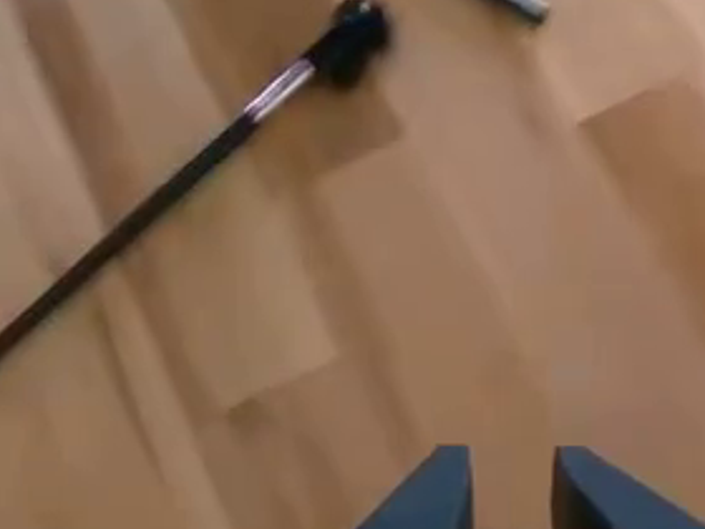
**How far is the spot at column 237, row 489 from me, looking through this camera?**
20.4 cm

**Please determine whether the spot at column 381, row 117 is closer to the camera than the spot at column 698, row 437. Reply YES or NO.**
NO

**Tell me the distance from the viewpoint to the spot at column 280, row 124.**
24.0 cm

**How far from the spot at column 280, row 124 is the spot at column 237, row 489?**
10.2 cm

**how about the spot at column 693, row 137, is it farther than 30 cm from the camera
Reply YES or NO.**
NO

